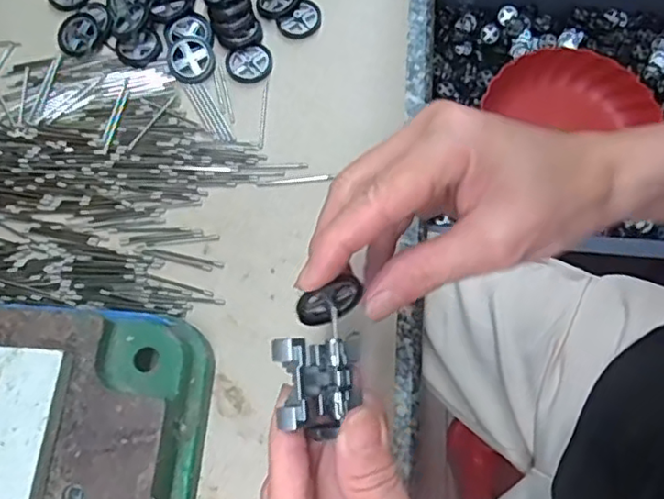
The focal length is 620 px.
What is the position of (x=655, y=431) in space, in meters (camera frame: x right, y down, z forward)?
(0.204, 0.115, 0.394)

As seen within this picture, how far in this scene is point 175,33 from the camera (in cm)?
37.9

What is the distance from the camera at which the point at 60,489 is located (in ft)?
0.84

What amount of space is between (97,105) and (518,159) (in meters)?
0.26

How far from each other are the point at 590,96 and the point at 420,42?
574mm

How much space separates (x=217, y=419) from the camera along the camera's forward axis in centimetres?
30.4

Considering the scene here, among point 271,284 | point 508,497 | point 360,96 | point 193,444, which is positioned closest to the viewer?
point 193,444

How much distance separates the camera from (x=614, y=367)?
1.451 feet

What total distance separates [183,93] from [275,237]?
0.11m

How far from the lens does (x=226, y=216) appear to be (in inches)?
13.47

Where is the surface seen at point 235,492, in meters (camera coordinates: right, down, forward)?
(-0.045, 0.113, 0.290)

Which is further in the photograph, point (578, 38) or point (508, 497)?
point (578, 38)

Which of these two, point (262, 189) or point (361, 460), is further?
point (262, 189)

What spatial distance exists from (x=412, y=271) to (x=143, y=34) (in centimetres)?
24.7

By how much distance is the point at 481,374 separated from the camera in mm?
517

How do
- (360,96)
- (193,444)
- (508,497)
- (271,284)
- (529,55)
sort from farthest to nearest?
(529,55)
(508,497)
(360,96)
(271,284)
(193,444)

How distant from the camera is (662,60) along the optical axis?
0.86 m

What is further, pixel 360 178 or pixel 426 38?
pixel 426 38

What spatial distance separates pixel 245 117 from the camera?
0.36 metres

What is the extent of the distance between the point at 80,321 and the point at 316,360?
0.379ft

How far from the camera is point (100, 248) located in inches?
13.25

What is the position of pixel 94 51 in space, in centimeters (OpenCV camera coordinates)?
(-14.6, -12.1, 38.3)

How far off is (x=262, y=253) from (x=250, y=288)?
0.02m
